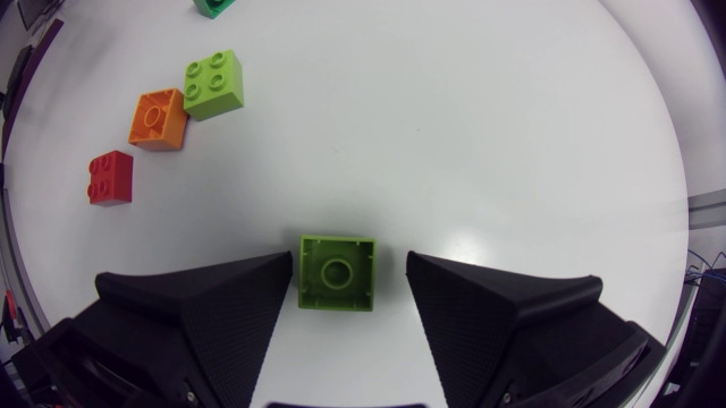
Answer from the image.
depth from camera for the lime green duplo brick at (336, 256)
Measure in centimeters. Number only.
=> 10.5
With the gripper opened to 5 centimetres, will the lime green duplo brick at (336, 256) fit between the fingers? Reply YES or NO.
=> YES
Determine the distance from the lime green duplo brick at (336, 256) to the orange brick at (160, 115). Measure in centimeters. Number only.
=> 12.3
